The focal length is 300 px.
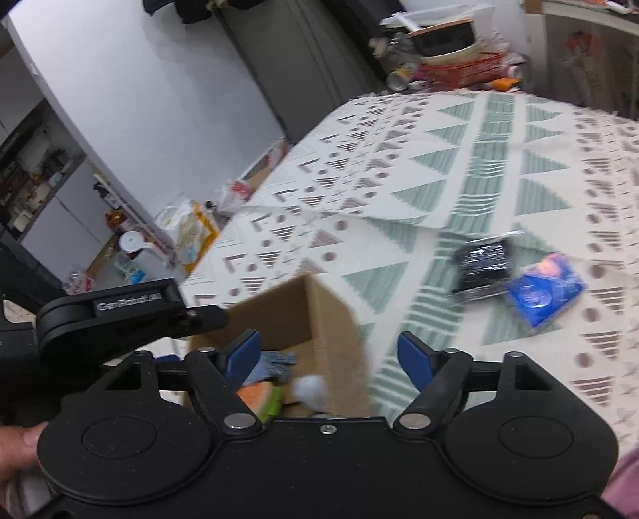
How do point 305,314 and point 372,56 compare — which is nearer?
point 305,314

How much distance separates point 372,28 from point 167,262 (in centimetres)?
132.8

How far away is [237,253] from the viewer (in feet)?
1.59

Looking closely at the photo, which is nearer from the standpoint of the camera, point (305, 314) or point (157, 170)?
point (305, 314)

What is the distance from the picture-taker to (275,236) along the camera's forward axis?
1.513ft

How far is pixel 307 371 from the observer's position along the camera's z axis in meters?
0.30

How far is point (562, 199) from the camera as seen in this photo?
0.27 metres

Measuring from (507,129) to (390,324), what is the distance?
1.253ft

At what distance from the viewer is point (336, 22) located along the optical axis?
61.5 centimetres

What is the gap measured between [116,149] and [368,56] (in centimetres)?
106.6

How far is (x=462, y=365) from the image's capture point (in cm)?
8.2

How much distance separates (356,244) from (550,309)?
0.801 ft

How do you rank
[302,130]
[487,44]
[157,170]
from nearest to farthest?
[487,44]
[157,170]
[302,130]

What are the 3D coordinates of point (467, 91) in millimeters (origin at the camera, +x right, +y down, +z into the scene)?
(299, -369, 511)

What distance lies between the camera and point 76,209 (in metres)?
1.69

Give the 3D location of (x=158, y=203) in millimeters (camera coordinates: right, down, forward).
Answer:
(-782, -278, 1199)

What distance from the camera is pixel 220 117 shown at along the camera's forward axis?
4.361ft

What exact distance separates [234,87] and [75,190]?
1.54m

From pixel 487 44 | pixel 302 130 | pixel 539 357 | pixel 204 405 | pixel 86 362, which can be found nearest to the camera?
pixel 204 405

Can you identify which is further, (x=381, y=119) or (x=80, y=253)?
(x=80, y=253)

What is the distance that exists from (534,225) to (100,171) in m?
1.68

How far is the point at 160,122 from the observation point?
109.8 cm

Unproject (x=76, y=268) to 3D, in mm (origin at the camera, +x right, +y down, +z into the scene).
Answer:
(-2004, 42, 1754)
